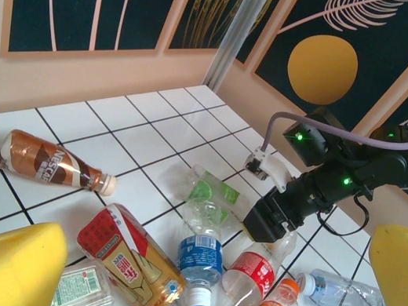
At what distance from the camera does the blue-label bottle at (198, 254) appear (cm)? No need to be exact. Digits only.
41
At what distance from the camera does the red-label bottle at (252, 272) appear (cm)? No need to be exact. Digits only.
43
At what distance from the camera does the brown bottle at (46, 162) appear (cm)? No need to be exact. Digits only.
43
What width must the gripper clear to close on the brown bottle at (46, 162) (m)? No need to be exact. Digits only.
0.05
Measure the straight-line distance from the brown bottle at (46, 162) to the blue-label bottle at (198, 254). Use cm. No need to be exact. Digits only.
24
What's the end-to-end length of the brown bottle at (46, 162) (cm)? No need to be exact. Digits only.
16
